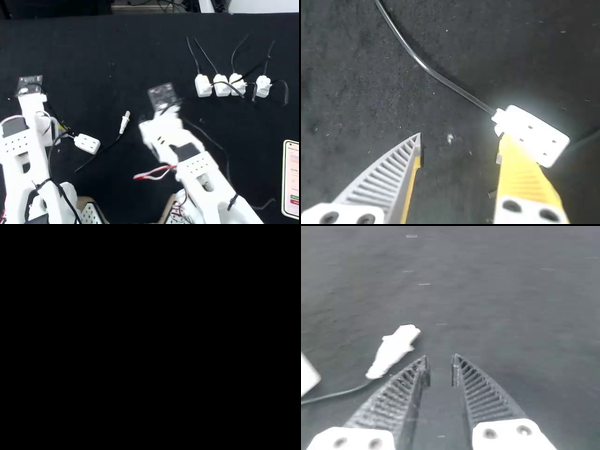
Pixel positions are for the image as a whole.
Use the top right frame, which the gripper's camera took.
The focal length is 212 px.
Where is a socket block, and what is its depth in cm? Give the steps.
Position in the image: (533, 134)
Edges: (496, 111), (559, 154)
Apparent span = sqrt((559 - 496)^2 + (154 - 111)^2) = 76 px
Physical span ≈ 5.5 cm
Depth = focal length * physical span / apparent span = 212 * 5.5 / 76 = 15.3 cm
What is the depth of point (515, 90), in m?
0.171
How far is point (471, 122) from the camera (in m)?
0.177
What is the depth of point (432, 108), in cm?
17.6
